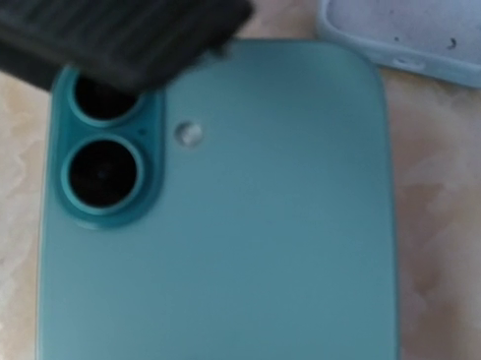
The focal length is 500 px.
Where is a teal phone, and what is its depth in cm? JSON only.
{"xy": [218, 289], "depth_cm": 9.4}
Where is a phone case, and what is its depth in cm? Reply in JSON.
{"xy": [459, 41], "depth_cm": 17.5}
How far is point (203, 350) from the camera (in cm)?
9.3
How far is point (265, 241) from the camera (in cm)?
9.6
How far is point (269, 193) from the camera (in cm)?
9.7
